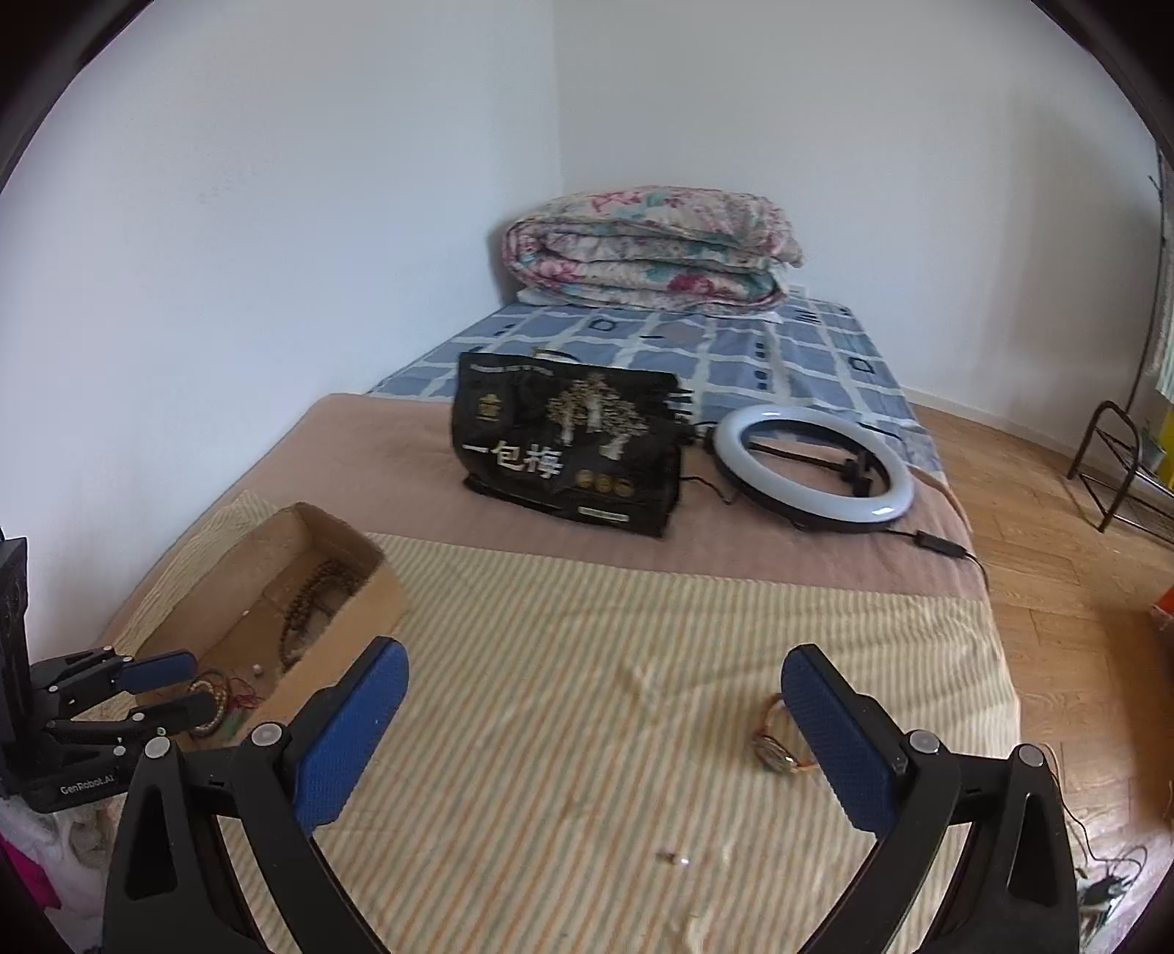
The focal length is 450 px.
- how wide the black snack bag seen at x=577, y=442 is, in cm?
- 14.6 centimeters
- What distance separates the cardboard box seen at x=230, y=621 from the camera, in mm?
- 327 millimeters
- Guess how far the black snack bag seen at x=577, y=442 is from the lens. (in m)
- 0.412 meters
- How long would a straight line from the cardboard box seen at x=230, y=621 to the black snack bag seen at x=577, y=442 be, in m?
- 0.389 meters
